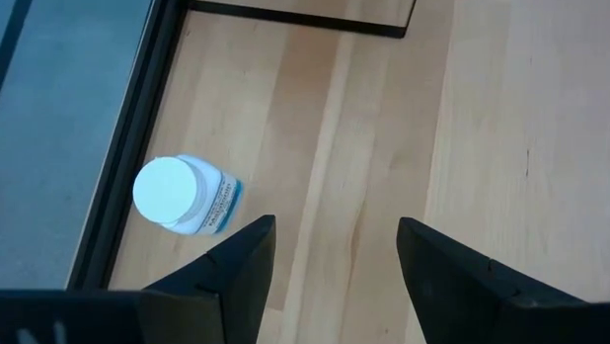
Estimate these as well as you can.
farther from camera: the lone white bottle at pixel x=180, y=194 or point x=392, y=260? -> Point x=392, y=260.
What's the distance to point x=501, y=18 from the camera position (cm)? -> 27.3 cm.
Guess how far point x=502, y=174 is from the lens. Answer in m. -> 0.251 m.
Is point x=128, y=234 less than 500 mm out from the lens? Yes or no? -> Yes.
